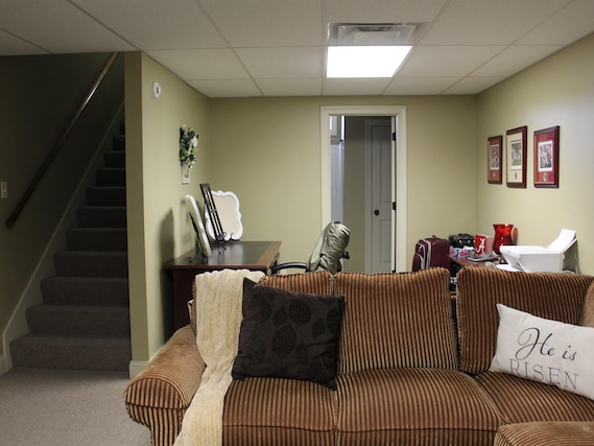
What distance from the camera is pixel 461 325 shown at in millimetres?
2559

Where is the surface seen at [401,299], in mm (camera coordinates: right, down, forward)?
(511, 373, 2581)

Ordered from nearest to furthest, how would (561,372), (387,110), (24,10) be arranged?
(561,372)
(24,10)
(387,110)

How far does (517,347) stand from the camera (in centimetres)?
236

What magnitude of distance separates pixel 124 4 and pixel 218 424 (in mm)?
2008

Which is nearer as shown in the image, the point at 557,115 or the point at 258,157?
the point at 557,115

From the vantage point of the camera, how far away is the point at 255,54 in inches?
143

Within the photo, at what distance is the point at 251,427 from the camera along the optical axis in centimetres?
208

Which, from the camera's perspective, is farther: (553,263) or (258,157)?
(258,157)

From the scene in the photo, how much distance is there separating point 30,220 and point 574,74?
4.09 meters

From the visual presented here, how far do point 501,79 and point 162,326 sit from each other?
3.53 m

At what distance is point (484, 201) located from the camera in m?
5.26

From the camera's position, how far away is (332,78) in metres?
4.48

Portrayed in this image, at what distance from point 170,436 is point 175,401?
0.14 meters

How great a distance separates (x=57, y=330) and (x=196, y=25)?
8.39 ft

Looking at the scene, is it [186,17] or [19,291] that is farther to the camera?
[19,291]

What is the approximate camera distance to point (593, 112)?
3232 millimetres

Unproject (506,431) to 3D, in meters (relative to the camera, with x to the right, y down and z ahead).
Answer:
(0.77, 0.76, 1.93)

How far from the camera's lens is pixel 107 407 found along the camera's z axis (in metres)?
3.18

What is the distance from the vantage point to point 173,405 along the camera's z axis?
211 centimetres

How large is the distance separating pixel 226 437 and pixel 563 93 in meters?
3.11

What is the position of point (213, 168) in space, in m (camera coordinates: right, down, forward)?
(-0.88, -0.57, 5.57)

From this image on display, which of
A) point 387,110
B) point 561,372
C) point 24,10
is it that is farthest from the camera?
point 387,110
